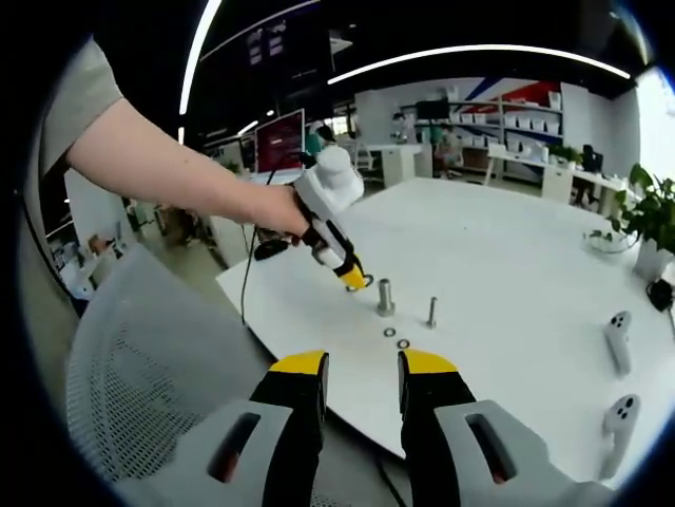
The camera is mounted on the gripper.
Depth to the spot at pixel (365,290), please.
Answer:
approx. 0.44 metres
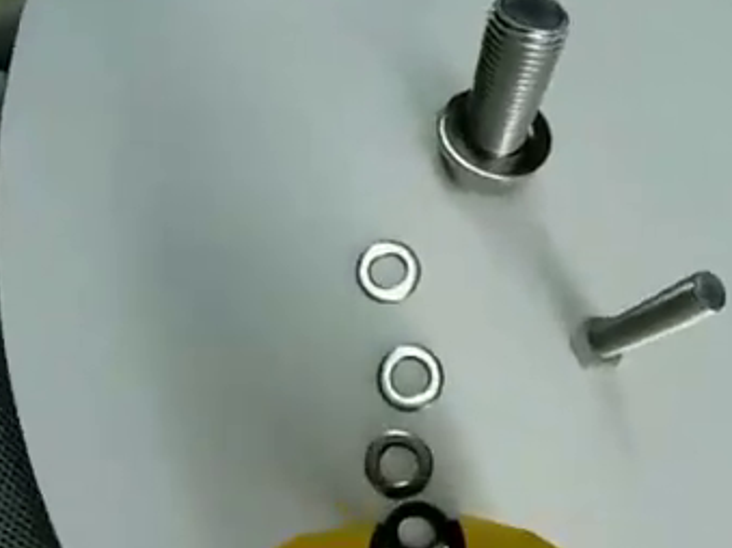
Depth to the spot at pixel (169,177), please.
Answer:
approx. 0.16 metres
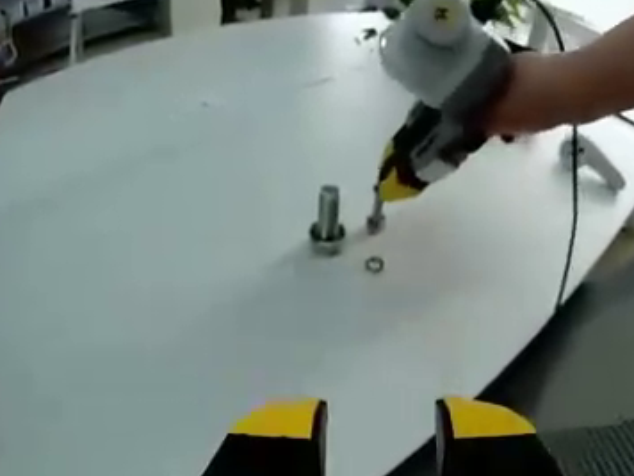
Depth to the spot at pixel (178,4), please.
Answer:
approx. 2.57 metres
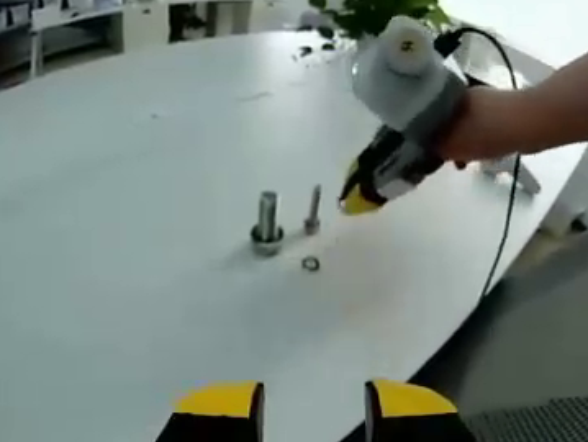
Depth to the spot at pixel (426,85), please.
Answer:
approx. 0.22 metres
